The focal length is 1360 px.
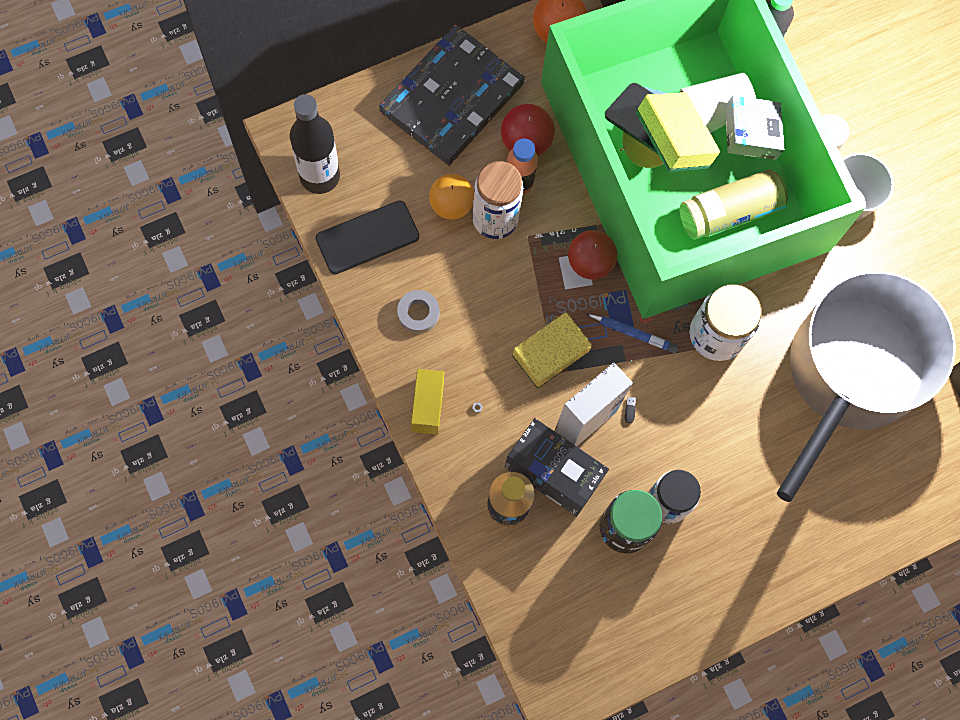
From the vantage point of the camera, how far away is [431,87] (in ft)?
6.619

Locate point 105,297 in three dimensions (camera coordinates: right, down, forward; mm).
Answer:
(-734, -122, 2661)

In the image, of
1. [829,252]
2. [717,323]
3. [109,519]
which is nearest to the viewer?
[717,323]

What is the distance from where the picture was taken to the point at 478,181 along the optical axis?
73.08 inches

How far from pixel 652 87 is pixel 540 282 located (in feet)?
1.170

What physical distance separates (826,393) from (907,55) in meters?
0.595

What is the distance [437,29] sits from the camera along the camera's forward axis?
7.720 feet

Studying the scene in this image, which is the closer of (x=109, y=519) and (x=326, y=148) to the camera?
(x=326, y=148)

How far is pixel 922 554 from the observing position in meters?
1.879

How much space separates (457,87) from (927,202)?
720mm

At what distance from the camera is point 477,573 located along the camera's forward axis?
1852 millimetres

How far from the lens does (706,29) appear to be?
2.062 m

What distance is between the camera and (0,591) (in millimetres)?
2504

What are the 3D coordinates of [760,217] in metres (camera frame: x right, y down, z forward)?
(0.407, -0.207, 1.970)

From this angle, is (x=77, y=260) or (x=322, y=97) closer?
(x=322, y=97)

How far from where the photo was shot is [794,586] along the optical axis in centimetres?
186.1

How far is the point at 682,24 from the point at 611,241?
35.7 centimetres

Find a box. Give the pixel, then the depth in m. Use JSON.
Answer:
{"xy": [451, 94], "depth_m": 2.015}
